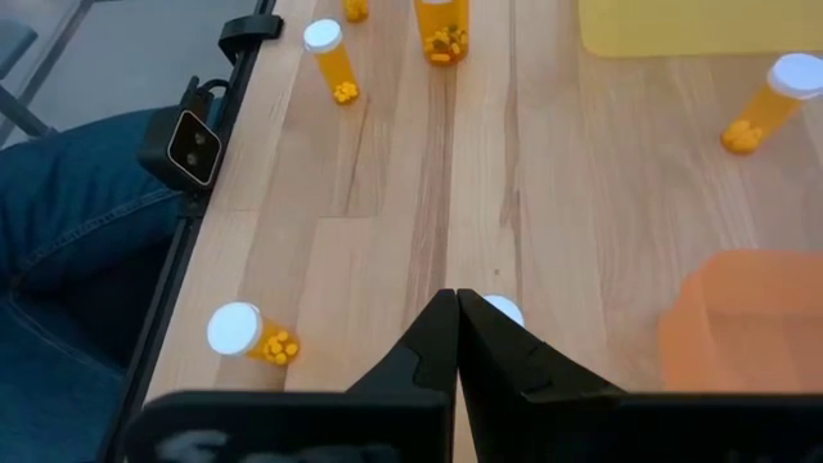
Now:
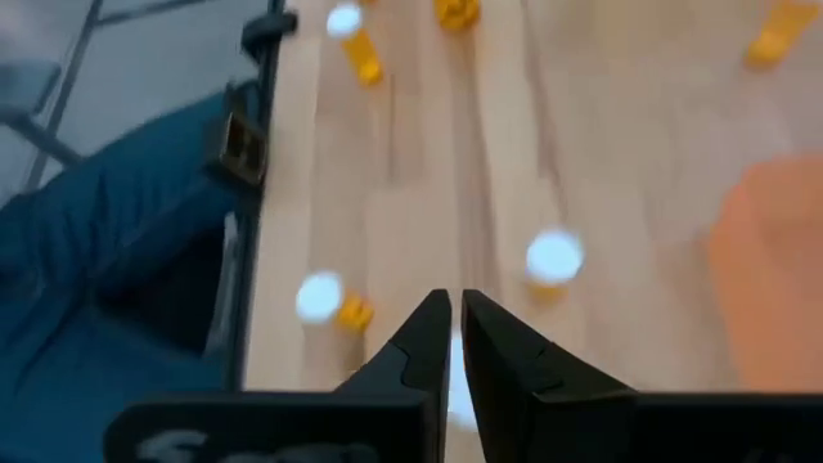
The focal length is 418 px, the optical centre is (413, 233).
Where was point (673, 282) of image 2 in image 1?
[622, 363]
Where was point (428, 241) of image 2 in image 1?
[374, 278]
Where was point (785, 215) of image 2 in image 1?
[743, 308]
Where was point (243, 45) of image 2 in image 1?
[220, 43]
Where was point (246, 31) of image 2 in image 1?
[227, 28]
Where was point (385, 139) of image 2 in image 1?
[348, 163]
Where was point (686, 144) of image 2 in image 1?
[653, 218]
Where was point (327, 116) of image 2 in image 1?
[293, 129]
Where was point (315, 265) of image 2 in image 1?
[246, 291]
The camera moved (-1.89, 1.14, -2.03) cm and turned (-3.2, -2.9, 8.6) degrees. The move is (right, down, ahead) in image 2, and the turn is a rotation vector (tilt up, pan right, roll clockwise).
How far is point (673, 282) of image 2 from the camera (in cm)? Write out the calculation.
Same point in image 1: (622, 363)
Lens distortion: small
Corrected for the turn = (622, 363) rotated by (3.2, 2.9, -8.6) degrees = (662, 307)
Parallax in y = 307 − 282 = 25 px
Pixels from centre = 307 − 233 = 74 px
Depth = (focal length × move down − pixels from centre × move ahead) / parallax = (418 × 1.14 − 74 × (-2.03)) / 25 = (476.52 − (-150.22)) / 25 = 626.74 / 25 = 25.1 cm
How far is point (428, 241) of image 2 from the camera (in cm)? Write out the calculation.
Same point in image 1: (374, 278)
Lens distortion: small
Corrected for the turn = (374, 278) rotated by (3.2, 2.9, -8.6) degrees = (401, 258)
Parallax in x = 401 − 428 = -27 px
Pixels from centre = 401 − 413 = -12 px
Depth = (focal length × move right − pixels from centre × move ahead) / parallax = (418 × (-1.89) − (-12) × (-2.03)) / (-27) = (-790.02 − 24.36) / (-27) = -814.38 / (-27) = 30.2 cm
